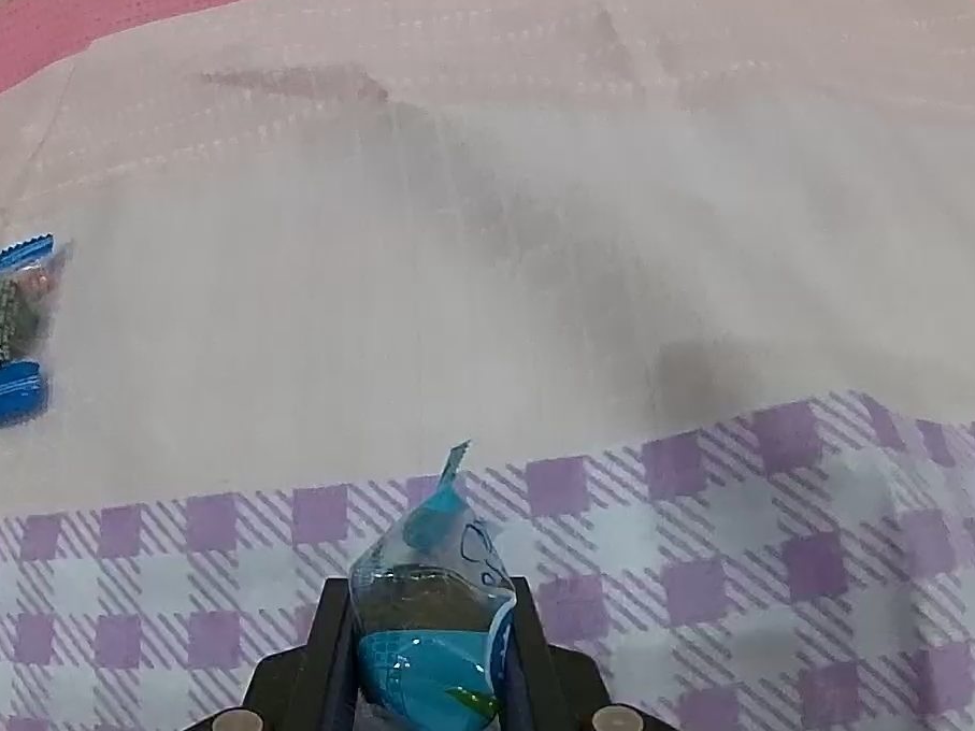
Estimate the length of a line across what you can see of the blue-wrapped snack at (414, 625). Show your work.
Physical size ≈ 2.7 cm
Edges: (356, 644), (515, 595)
Size in pixels = √((515 - 356)² + (644 - 595)²) = 166 px
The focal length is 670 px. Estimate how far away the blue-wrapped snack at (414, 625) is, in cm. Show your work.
Depth = focal length × physical size / size in pixels = 670 × 2.7 / 166 = 10.9 cm
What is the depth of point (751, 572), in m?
0.119
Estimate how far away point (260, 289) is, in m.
0.169
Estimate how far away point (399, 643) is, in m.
0.099
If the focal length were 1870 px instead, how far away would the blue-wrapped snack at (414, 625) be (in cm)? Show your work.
Depth = focal length × physical size / size in pixels = 1870 × 2.7 / 166 = 30.4 cm
